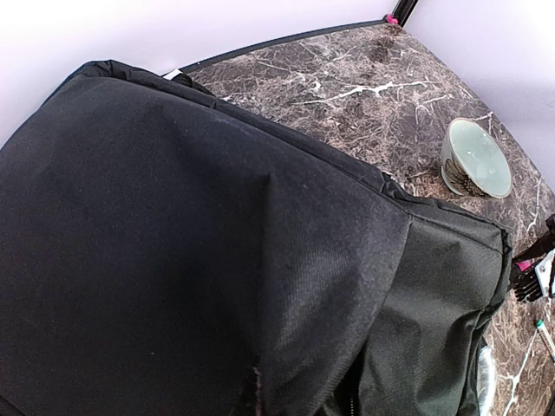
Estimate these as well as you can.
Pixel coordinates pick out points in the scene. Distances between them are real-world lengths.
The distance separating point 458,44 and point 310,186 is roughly 66 centimetres.
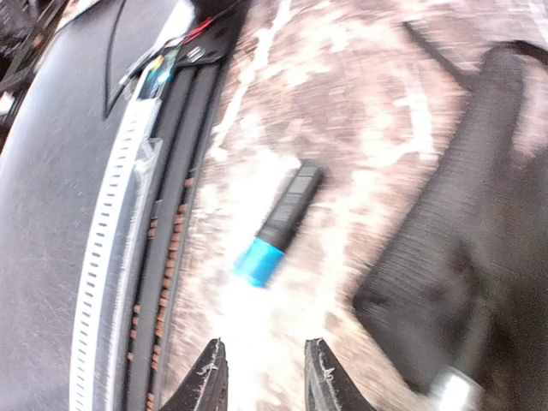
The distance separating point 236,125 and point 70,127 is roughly 27 centimetres.
